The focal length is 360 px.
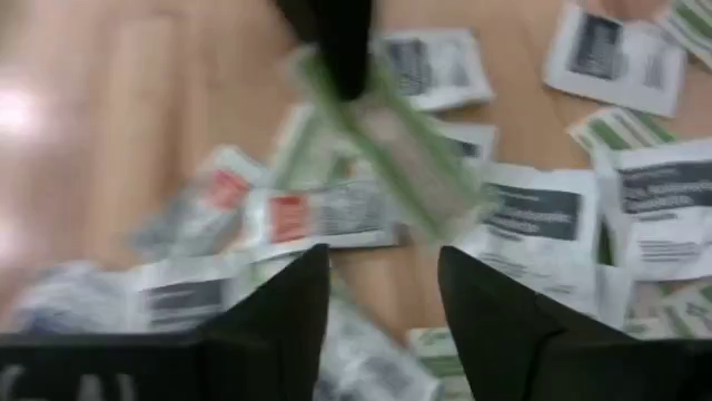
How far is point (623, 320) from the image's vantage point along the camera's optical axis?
0.12 metres

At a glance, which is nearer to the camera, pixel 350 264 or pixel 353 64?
pixel 353 64

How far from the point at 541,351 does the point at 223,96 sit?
0.18m

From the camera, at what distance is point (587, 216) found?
140 millimetres

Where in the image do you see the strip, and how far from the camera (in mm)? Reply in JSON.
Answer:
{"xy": [417, 167], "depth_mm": 155}

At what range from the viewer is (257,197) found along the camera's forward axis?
0.528 ft

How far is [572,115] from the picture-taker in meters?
0.16

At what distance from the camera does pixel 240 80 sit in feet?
0.62

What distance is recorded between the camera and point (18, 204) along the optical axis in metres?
0.17

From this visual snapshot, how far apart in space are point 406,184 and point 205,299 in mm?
95

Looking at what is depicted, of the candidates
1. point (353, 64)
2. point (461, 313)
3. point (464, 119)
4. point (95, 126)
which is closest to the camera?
point (461, 313)

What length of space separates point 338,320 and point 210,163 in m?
0.10

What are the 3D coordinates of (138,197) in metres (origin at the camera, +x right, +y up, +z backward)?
(-0.104, 0.003, -0.169)

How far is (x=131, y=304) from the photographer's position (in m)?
0.15

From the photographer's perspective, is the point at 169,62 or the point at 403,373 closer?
the point at 403,373

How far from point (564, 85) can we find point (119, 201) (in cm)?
21.6

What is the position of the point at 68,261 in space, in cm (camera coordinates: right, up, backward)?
(-13.0, -2.6, -16.0)

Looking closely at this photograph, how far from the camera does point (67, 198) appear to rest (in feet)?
0.57
